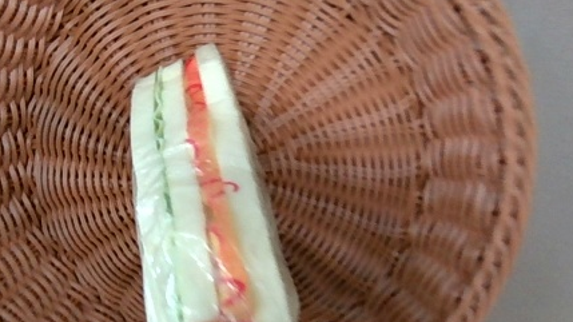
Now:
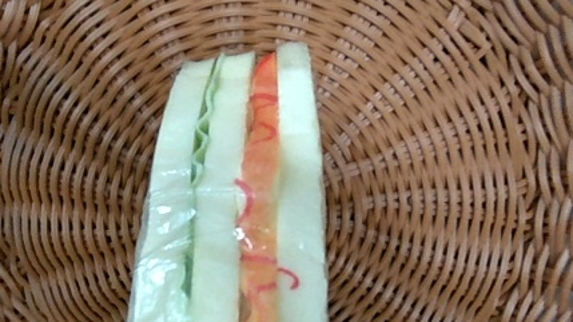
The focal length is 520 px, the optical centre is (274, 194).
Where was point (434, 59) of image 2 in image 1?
[313, 27]
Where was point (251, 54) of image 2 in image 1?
[180, 60]
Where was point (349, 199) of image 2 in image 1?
[280, 145]
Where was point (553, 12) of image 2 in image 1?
out of view
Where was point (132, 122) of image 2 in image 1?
[116, 131]
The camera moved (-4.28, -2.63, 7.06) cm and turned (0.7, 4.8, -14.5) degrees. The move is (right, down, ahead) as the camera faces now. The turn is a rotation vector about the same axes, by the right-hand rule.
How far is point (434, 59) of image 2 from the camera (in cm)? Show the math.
Same point in image 1: (313, 27)
Lens distortion: small
Corrected for the turn = (313, 27) rotated by (-0.7, -4.8, 14.5) degrees = (309, 44)
Shift in x = 309 − 434 = -125 px
Pixels from centre = 309 − 274 = 35 px
Depth = (focal length × move right − pixels from centre × move ahead) / shift = (520 × (-4.28) − 35 × 7.06) / (-125) = (-2225.6 − 247.1) / (-125) = -2472.7 / (-125) = 19.8 cm
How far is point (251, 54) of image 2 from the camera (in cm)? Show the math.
Same point in image 1: (180, 60)
Lens distortion: small
Corrected for the turn = (180, 60) rotated by (-0.7, -4.8, 14.5) degrees = (172, 40)
Shift in x = 172 − 251 = -79 px
Pixels from centre = 172 − 274 = -102 px
Depth = (focal length × move right − pixels from centre × move ahead) / shift = (520 × (-4.28) − (-102) × 7.06) / (-79) = (-2225.6 − (-720.12)) / (-79) = -1505.48 / (-79) = 19.1 cm
